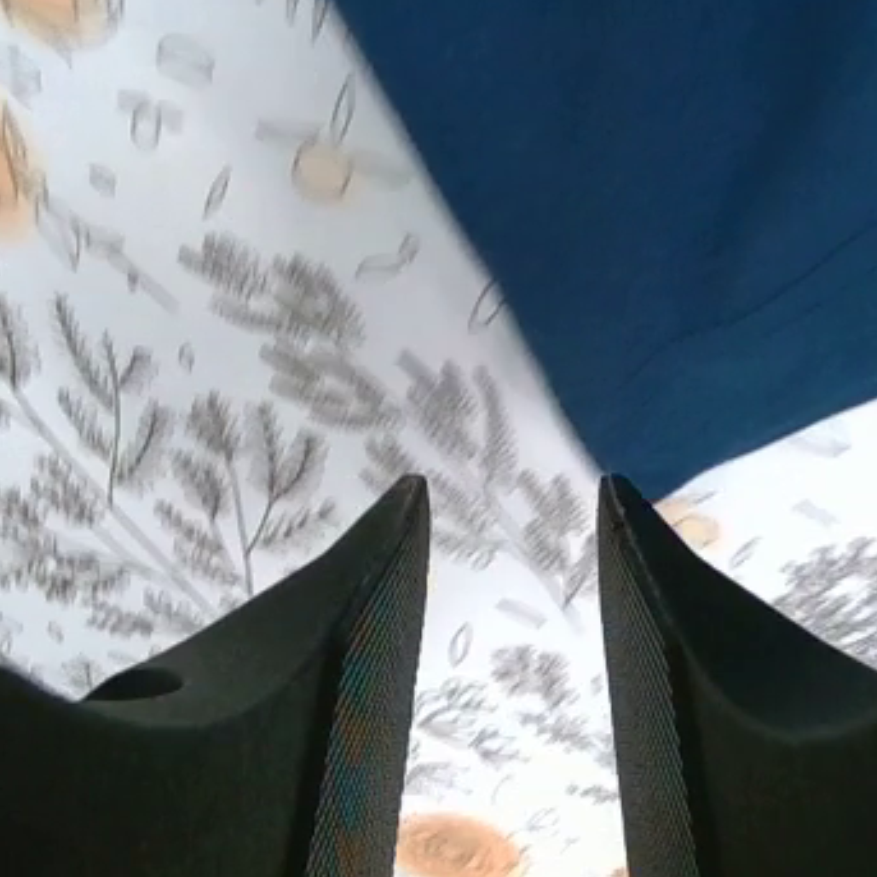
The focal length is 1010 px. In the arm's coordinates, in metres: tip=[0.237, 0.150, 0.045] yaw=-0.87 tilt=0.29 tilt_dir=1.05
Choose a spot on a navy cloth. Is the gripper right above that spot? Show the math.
Navy cloth: pixel (811, 62)
Where the gripper would land: (532, 368)
Error right in the picture: about 0.039 m
Error up in the picture: about 0.056 m
Picture right, in the arm's axes = (cos(yaw), sin(yaw)) = (cos(-0.87), sin(-0.87)) = (0.645, -0.764)
Picture up, in the arm's axes = (-sin(yaw), cos(yaw)) = (0.764, 0.645)
Move = error right * picture right + error up * picture up = 0.039 * (0.645, -0.764) + 0.056 * (0.764, 0.645) = (0.068, 0.006) m
Target = tip + move = (0.237, 0.150) + (0.068, 0.006) = (0.305, 0.156) m
Length of the move = sqrt(0.068^2 + 0.006^2) = 0.068 m
Lined up (within 0.02 m)? 0.068 >= 0.02, so no
